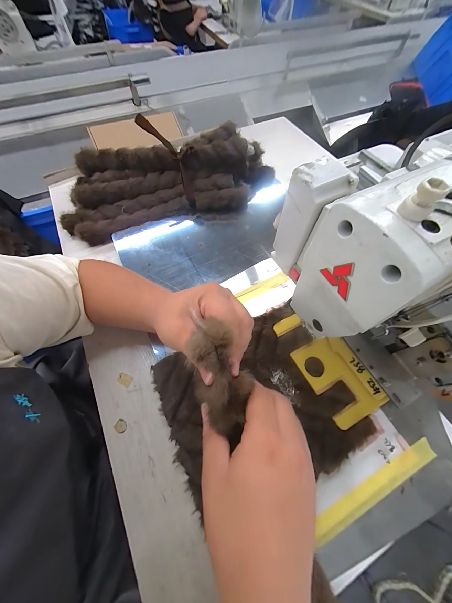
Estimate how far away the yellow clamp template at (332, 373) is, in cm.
35.0
